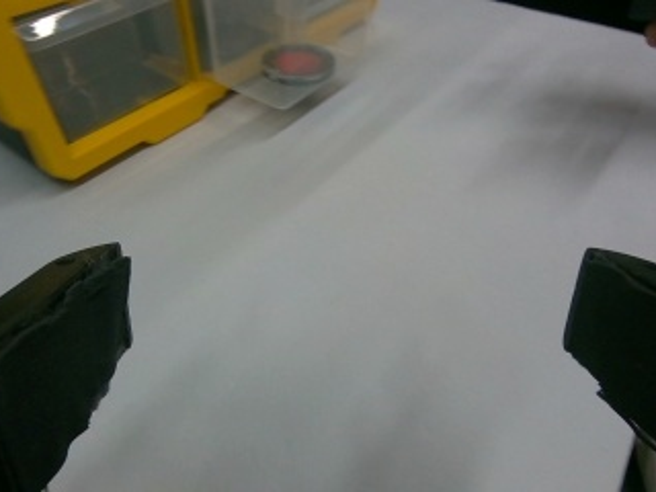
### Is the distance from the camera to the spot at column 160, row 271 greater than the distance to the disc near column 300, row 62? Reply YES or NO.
NO

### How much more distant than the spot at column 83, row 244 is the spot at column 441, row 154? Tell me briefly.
7.6cm more distance.

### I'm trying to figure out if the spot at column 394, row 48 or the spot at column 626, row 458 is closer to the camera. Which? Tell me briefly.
The spot at column 626, row 458.

